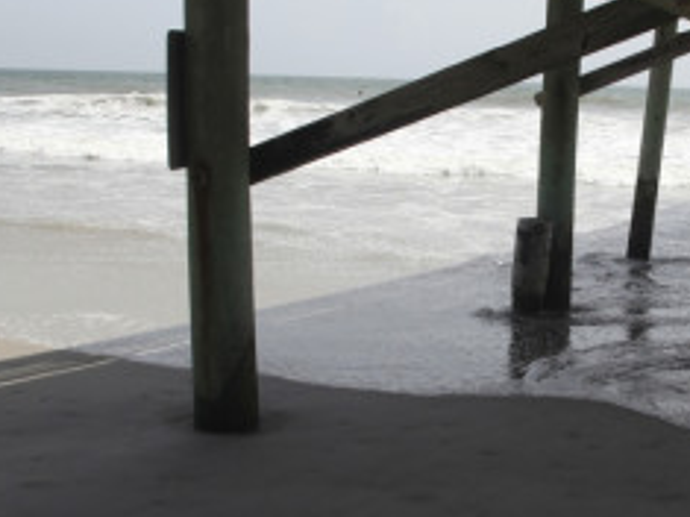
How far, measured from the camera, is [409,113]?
423cm

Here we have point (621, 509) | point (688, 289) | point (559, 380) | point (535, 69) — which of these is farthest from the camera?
point (688, 289)

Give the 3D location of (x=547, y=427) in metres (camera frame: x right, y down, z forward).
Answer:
(0.79, 0.65, 4.74)

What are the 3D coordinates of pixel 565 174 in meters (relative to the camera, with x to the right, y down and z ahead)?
(1.38, -0.53, 7.37)

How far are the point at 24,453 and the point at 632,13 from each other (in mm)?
2851

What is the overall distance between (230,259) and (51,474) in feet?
3.02

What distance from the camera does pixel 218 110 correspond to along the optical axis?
4.08 metres

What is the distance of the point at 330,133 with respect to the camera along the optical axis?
424cm

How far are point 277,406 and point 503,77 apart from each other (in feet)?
5.49

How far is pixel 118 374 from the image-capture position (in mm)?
5672

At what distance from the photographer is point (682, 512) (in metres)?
3.78

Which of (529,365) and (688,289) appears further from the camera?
(688,289)

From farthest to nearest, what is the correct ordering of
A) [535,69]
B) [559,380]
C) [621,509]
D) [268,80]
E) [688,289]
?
1. [268,80]
2. [688,289]
3. [559,380]
4. [535,69]
5. [621,509]

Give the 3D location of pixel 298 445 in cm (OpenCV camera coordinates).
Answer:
(-17, 66, 441)

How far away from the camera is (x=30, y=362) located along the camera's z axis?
19.6ft

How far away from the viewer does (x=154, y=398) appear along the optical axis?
5.13m

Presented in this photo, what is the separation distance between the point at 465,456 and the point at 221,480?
35.3 inches

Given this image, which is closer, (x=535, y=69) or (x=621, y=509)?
(x=621, y=509)

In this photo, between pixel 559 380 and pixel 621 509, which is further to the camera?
pixel 559 380

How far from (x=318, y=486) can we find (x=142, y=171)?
564 inches

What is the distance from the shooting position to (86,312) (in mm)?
7352

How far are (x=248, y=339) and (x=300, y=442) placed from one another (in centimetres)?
42

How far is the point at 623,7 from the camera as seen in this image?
4.67 metres
